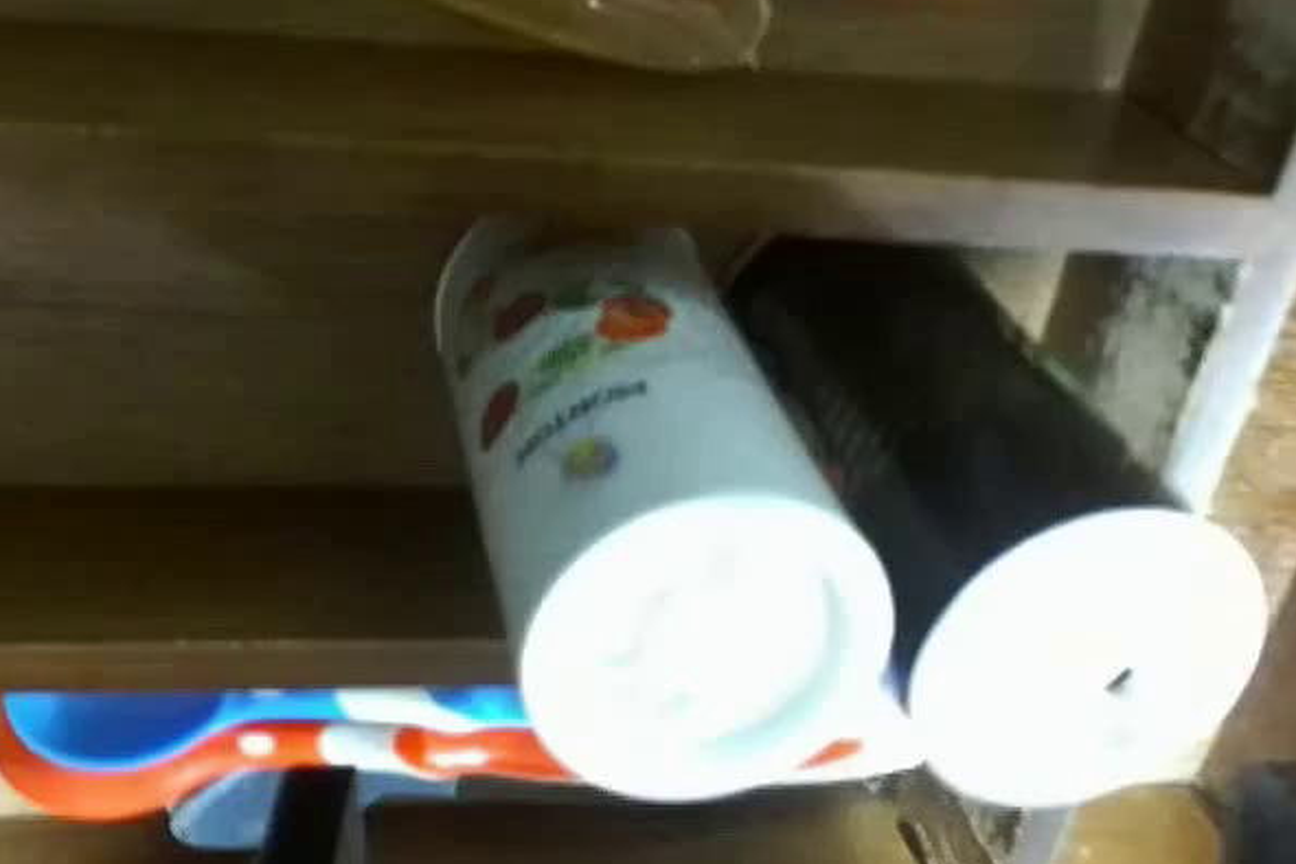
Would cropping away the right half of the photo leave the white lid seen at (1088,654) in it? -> no
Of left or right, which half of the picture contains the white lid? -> right
